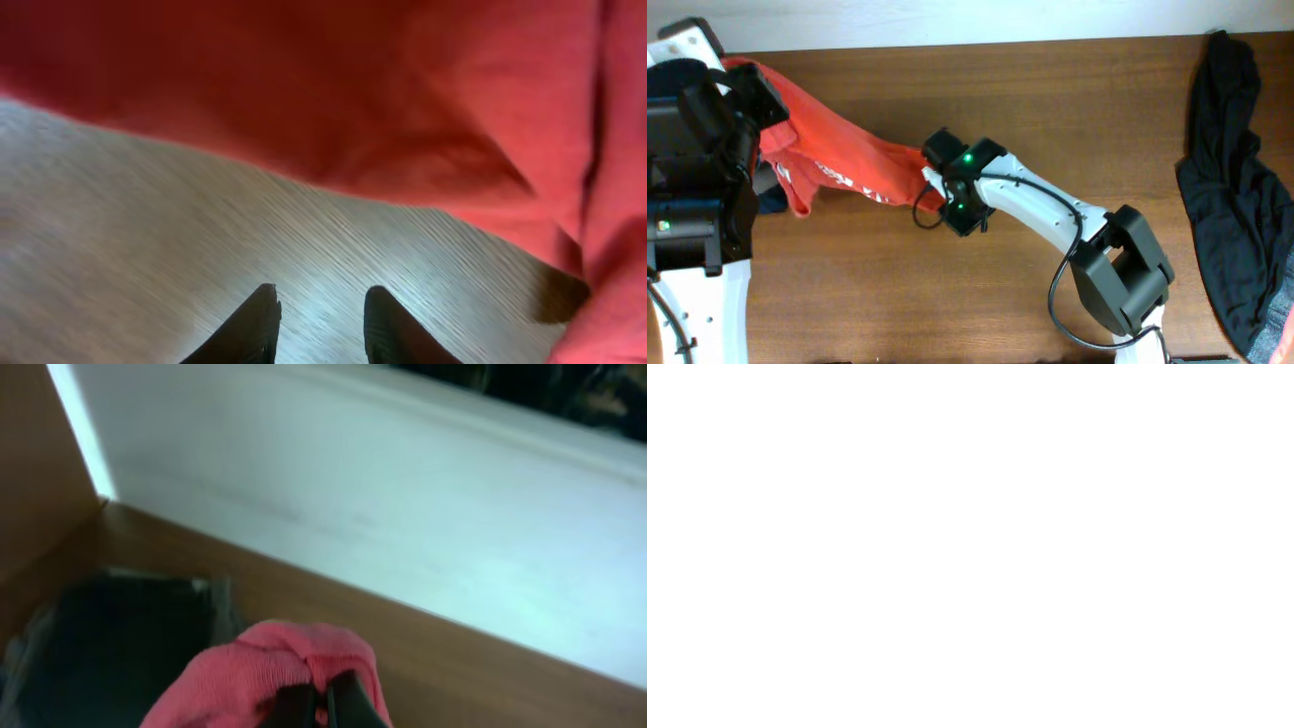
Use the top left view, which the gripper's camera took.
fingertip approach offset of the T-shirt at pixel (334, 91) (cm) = 6.2
